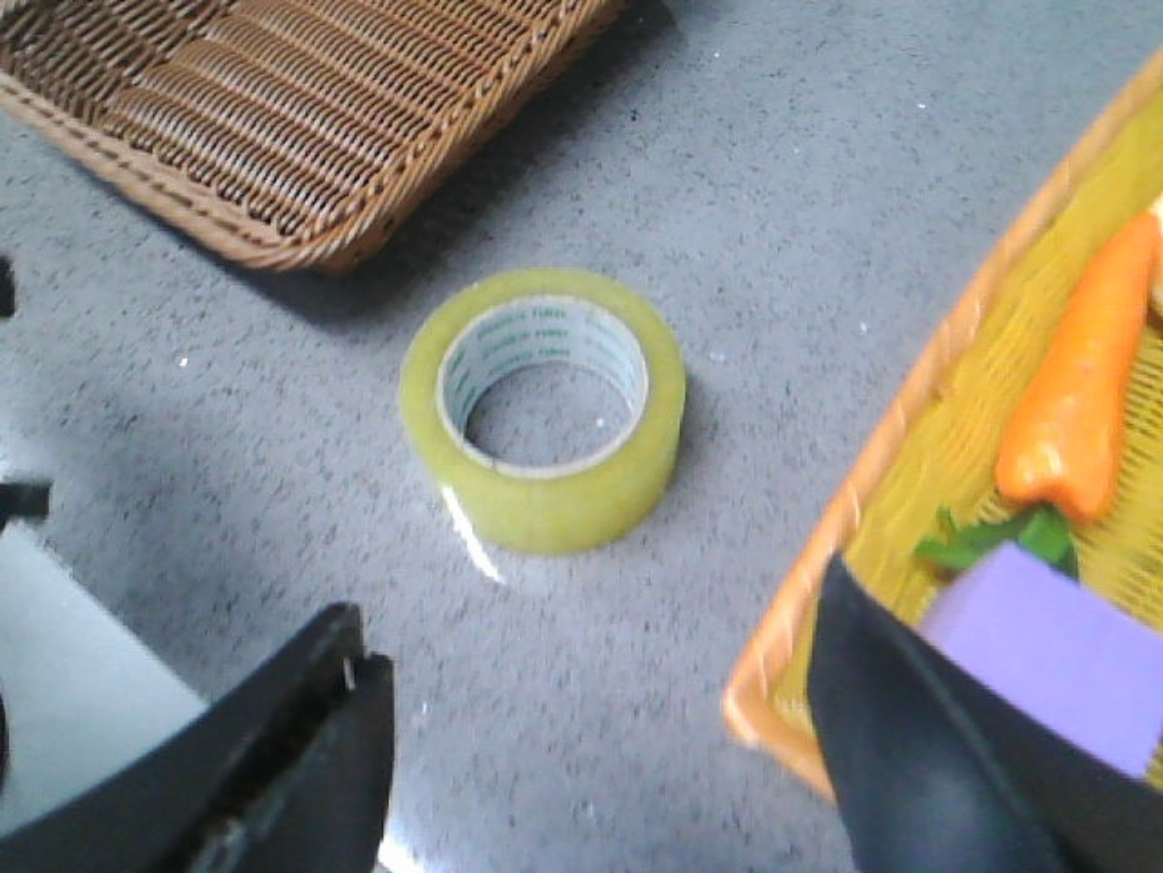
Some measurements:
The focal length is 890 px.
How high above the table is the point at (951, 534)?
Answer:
25 mm
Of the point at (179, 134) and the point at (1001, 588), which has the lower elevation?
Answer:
the point at (179, 134)
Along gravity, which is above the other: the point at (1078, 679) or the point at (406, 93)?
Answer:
the point at (1078, 679)
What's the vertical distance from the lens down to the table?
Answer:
342 mm
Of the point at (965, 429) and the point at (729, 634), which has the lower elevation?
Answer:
the point at (729, 634)
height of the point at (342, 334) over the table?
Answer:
0 mm
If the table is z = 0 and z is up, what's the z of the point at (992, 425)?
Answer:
29 mm
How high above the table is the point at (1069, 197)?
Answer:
63 mm
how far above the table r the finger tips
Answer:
224 mm
